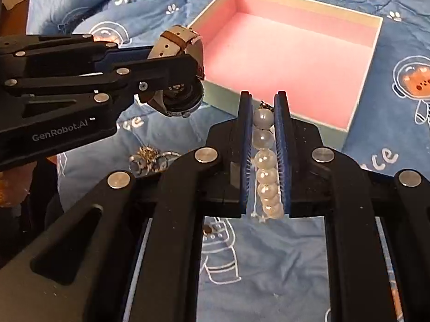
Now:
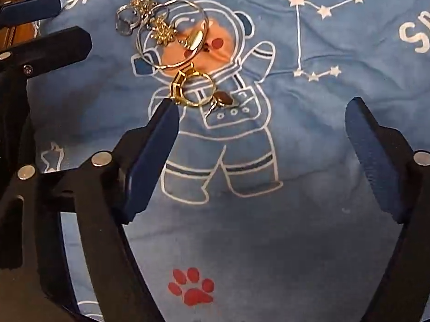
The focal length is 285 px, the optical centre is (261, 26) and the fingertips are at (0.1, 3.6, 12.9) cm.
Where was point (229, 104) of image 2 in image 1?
[210, 232]
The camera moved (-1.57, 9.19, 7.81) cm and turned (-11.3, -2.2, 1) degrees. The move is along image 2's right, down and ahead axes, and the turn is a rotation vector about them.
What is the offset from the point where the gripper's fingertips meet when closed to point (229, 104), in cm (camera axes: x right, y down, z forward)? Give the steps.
Match in image 1: (210, 232)
Lens distortion: too large to triangulate
Depth by eye: about 14.3 cm
Right of the camera: about -1.7 cm
Down from the camera: about 4.1 cm
Offset = (right, down, depth) - fingertips = (-1.7, 4.1, 14.3) - (0.1, 3.6, 12.9) = (-1.8, 0.5, 1.4) cm
If I closed now, would that point be between the fingertips? maybe
